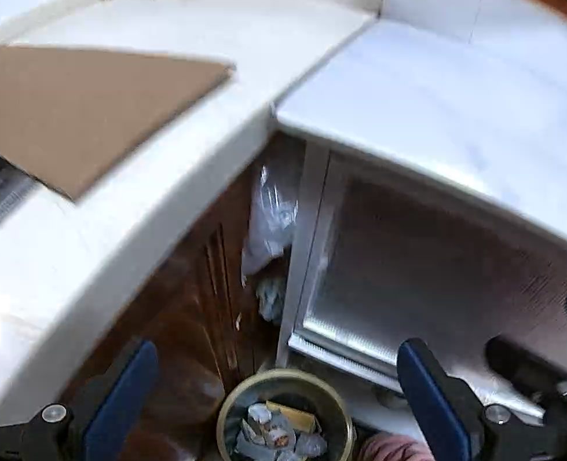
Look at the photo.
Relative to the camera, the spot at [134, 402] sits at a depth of 10 centimeters.
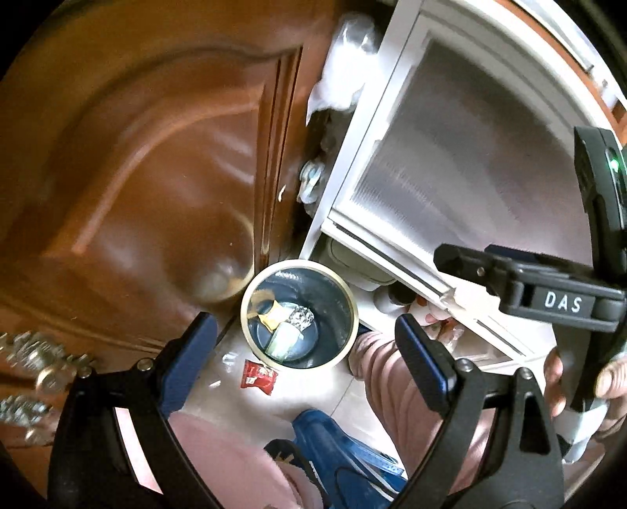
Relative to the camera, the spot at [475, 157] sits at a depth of 19 centimeters.
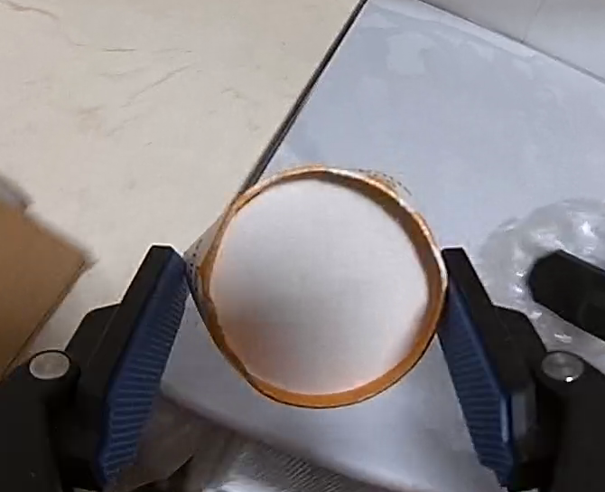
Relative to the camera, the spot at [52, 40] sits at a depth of 33 centimeters.
